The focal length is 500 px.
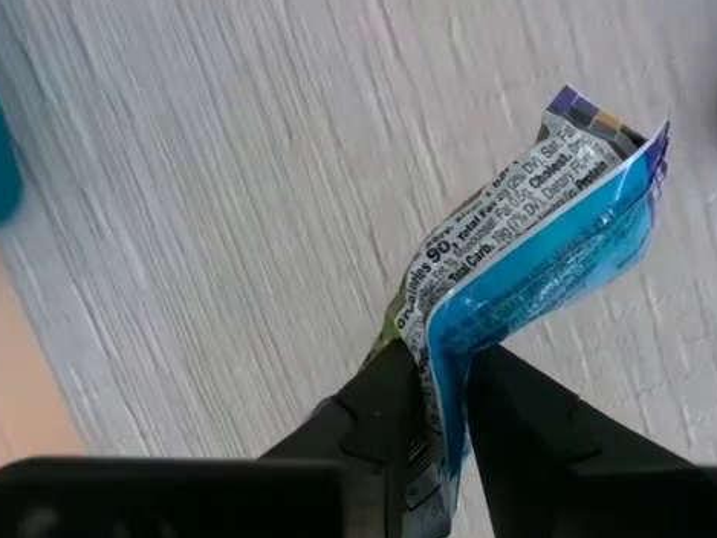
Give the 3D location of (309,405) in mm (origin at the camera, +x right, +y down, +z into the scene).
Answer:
(-22, 61, 221)

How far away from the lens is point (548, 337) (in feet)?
0.728

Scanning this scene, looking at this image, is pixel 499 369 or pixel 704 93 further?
pixel 704 93

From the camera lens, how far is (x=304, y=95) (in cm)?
20.9

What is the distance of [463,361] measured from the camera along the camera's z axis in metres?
0.090

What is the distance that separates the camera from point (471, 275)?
9.7 cm

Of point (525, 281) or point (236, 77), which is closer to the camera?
point (525, 281)

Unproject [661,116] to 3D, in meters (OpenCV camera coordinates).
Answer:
(0.134, -0.067, 0.214)

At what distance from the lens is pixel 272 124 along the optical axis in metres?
0.210

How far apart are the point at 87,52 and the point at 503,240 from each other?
195 millimetres

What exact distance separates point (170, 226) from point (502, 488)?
0.183 meters

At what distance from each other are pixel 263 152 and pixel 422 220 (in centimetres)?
7.4

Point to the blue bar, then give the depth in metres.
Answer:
(531, 283), 0.097 metres

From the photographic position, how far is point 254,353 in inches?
8.60

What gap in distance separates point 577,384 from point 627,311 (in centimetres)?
4.1

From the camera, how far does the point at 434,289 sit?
97 mm

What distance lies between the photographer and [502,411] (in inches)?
2.69

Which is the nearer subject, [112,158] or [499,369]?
[499,369]
